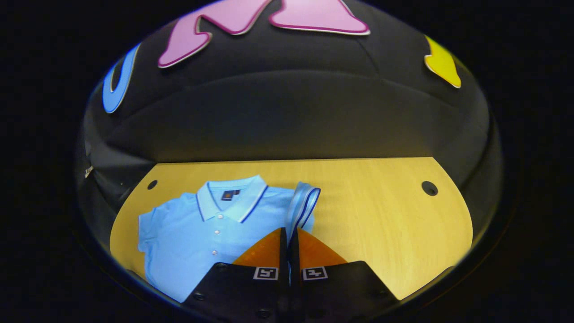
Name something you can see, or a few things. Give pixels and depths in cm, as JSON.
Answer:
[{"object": "wooden table", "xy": [381, 215], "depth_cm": 19.7}, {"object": "light blue polo shirt", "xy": [197, 233], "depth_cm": 19.8}]

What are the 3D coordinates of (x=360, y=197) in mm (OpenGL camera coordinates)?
(139, -68, -241)

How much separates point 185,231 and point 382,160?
19.42 inches

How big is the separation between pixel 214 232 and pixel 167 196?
0.22 m

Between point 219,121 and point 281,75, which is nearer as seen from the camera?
point 281,75

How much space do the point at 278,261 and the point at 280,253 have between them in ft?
0.04

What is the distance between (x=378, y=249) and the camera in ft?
0.48

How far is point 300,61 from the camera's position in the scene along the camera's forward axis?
16.3cm

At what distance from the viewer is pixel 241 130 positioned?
0.29 meters

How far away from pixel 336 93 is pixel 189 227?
1.283ft

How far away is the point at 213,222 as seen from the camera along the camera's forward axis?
0.22 m

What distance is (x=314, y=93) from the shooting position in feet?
0.69

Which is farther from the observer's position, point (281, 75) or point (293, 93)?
point (293, 93)

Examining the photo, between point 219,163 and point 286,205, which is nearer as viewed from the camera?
point 286,205

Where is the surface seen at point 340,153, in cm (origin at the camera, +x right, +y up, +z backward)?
(12.8, 3.2, -33.0)

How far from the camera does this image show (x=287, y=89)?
20.9 centimetres

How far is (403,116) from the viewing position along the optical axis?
214 mm

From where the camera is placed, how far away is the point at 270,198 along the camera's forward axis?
0.27 meters
